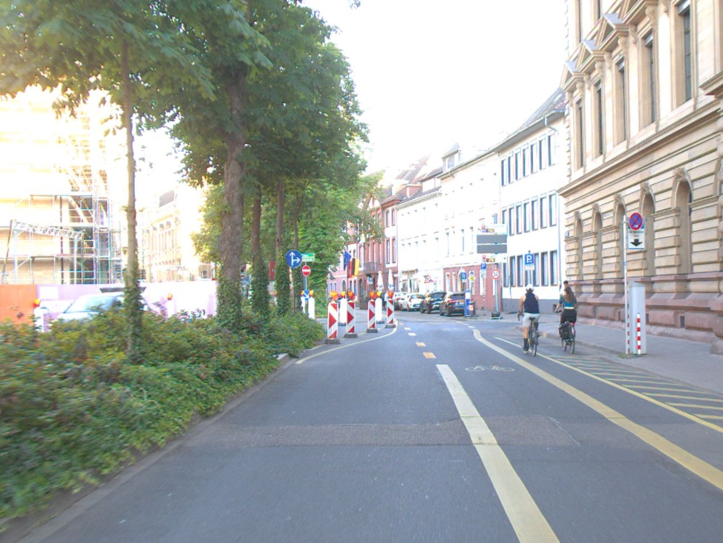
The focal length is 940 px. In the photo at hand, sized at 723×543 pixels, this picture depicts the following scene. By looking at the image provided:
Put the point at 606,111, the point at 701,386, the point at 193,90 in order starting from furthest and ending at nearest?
the point at 606,111 → the point at 193,90 → the point at 701,386

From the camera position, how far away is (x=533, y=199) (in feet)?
197

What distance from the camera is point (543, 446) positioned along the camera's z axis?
360 inches

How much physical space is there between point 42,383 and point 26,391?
647mm

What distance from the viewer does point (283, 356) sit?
66.4 ft

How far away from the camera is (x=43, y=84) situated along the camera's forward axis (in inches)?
425

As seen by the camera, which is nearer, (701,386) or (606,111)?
(701,386)

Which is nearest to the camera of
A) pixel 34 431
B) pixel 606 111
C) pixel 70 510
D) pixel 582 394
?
pixel 70 510

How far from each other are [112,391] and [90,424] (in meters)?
1.60

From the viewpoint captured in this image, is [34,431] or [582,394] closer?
[34,431]

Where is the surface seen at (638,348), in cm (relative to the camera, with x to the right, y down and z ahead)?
(644, 171, 2126)

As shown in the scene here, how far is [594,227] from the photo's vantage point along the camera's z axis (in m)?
36.7

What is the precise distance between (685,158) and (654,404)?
48.4ft

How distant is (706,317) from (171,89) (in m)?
15.4

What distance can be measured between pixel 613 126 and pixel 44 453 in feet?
96.6

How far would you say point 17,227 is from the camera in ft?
219

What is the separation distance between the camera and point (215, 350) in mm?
13926

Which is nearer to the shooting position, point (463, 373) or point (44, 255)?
point (463, 373)

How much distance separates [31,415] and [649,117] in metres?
26.0

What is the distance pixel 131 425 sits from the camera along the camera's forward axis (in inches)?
348

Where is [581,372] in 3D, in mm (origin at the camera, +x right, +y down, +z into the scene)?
(4200, 1831, 17506)

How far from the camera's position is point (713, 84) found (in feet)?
65.8

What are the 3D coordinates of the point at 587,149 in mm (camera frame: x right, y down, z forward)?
(9368, -4812, 38245)
